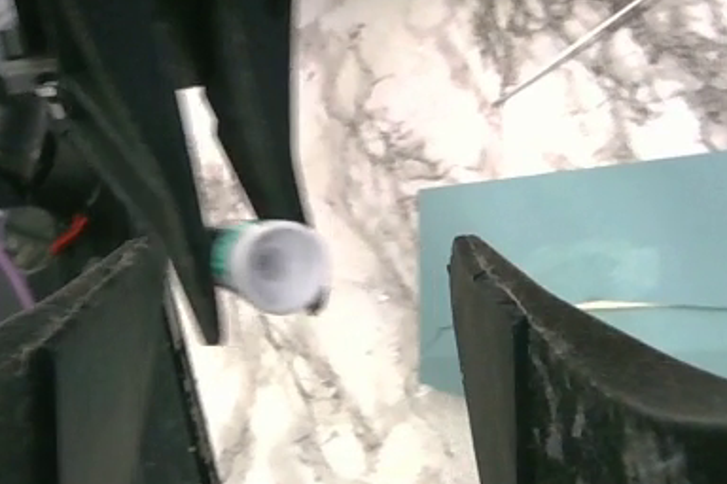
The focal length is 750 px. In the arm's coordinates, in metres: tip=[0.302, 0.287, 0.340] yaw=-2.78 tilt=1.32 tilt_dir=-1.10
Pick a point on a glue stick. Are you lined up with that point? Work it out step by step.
Glue stick: at (273, 261)
Where the gripper would land if lowered vertically: (318, 258)
Error right in the picture ~ -0.009 m
Error up in the picture ~ 0.000 m
Picture right, in the arm's axes = (cos(yaw), sin(yaw)) = (cos(-2.78), sin(-2.78)) = (-0.935, -0.354)
Picture up, in the arm's axes = (-sin(yaw), cos(yaw)) = (0.354, -0.935)
Move = error right * picture right + error up * picture up = -0.009 * (-0.935, -0.354) + 0.000 * (0.354, -0.935) = (0.008, 0.003) m
Target = tip + move = (0.302, 0.287) + (0.008, 0.003) = (0.310, 0.290) m
Length of the move = sqrt(0.008**2 + 0.003**2) = 0.009 m
Lined up (within 0.02 m)? 0.009 < 0.02, so yes
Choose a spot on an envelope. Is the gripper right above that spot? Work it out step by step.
Envelope: at (684, 252)
Where the gripper would land if lowered vertically: (318, 258)
Error right in the picture ~ 0.074 m
Error up in the picture ~ 0.078 m
Picture right, in the arm's axes = (cos(yaw), sin(yaw)) = (cos(-2.78), sin(-2.78)) = (-0.935, -0.354)
Picture up, in the arm's axes = (-sin(yaw), cos(yaw)) = (0.354, -0.935)
Move = error right * picture right + error up * picture up = 0.074 * (-0.935, -0.354) + 0.078 * (0.354, -0.935) = (-0.042, -0.099) m
Target = tip + move = (0.302, 0.287) + (-0.042, -0.099) = (0.260, 0.188) m
Length of the move = sqrt((-0.042)**2 + (-0.099)**2) = 0.108 m
Lined up (within 0.02 m)? 0.108 >= 0.02, so no
